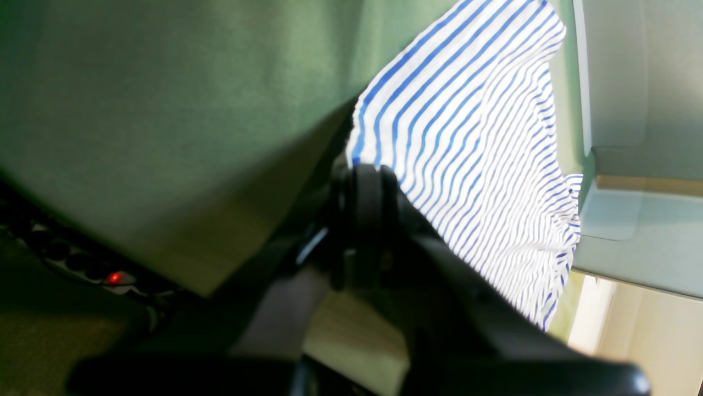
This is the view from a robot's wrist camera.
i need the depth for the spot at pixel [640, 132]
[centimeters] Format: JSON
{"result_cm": 66.8}

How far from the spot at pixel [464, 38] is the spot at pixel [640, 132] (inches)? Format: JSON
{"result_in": 24.9}

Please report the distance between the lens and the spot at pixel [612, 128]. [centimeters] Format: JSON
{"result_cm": 69.4}

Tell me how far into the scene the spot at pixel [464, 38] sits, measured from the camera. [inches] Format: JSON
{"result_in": 12.5}

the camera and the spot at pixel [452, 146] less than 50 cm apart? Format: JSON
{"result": true}

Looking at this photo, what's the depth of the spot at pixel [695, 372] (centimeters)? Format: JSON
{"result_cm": 108.2}

